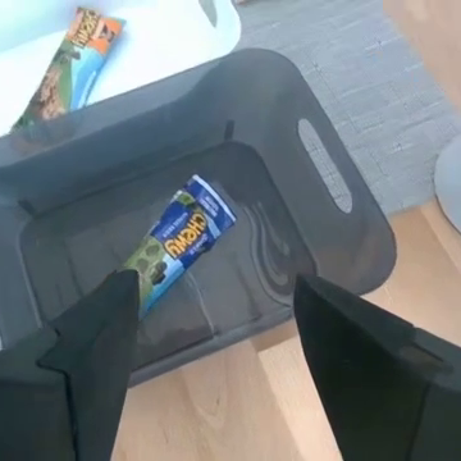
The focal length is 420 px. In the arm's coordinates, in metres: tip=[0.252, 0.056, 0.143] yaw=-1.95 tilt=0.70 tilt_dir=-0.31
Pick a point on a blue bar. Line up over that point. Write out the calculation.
Blue bar: at (185, 243)
Going straight down, the gripper lands at: (209, 345)
Error right in the image: about -0.013 m
Error up in the image: about 0.055 m
Image right, in the arm's axes = (cos(yaw), sin(yaw)) = (cos(-1.95), sin(-1.95)) = (-0.370, -0.929)
Image up, in the arm's axes = (-sin(yaw), cos(yaw)) = (0.929, -0.370)
Move = error right * image right + error up * image up = -0.013 * (-0.370, -0.929) + 0.055 * (0.929, -0.370) = (0.056, -0.008) m
New position = tip + move = (0.252, 0.056) + (0.056, -0.008) = (0.308, 0.048) m
Length of the move = sqrt(0.056^2 + (-0.008)^2) = 0.057 m
Already lined up (within 0.02 m)? 0.057 >= 0.02, so no
